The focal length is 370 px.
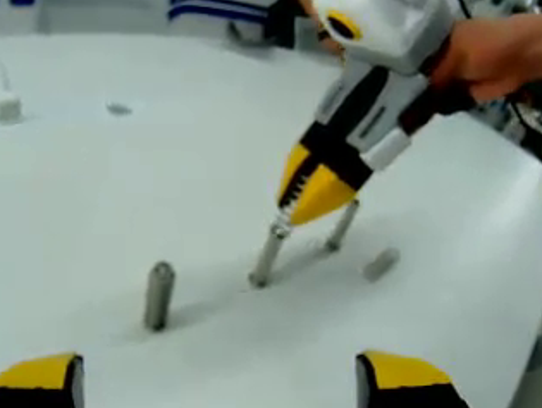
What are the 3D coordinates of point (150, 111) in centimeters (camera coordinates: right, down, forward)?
(-18.0, -14.1, 51.8)

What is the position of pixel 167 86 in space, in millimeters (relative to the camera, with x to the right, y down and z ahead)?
(-187, -217, 632)

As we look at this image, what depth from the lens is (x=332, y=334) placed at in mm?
278

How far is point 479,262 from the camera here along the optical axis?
439 mm

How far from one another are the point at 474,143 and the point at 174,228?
105.7cm

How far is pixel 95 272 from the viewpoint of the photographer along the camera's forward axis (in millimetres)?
253

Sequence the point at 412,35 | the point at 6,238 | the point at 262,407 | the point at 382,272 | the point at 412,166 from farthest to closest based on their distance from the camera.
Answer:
the point at 412,166 > the point at 382,272 > the point at 6,238 > the point at 262,407 > the point at 412,35

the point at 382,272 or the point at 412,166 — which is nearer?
the point at 382,272

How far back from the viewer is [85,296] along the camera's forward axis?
232mm

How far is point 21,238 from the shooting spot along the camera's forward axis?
0.250 metres

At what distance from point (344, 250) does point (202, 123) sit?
295 millimetres

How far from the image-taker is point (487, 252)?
471 mm

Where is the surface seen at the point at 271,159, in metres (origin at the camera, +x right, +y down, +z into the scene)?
(0.000, -0.061, 0.497)

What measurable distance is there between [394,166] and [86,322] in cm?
55.3

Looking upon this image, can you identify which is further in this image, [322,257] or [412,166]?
[412,166]

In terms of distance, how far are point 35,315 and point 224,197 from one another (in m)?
0.233

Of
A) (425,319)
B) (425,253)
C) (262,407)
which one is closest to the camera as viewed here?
(262,407)

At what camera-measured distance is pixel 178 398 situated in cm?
19.7

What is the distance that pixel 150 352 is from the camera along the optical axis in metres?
0.217

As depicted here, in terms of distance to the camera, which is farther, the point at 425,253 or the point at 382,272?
the point at 425,253

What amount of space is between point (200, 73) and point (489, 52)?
2.180ft

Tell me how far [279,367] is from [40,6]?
3.414 feet

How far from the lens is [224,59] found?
36.87 inches
